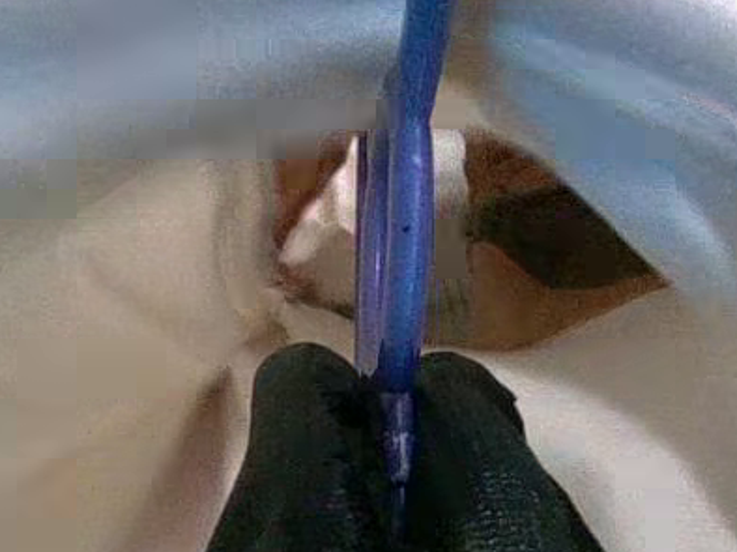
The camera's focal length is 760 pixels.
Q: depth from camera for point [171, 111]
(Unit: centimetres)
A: 8.9 centimetres.
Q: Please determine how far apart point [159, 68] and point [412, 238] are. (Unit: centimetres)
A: 3.5 centimetres.
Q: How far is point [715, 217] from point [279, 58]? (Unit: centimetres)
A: 5.9 centimetres.
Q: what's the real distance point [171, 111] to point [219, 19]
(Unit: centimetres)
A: 1.2 centimetres.
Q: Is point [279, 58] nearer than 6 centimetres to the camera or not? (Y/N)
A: N.
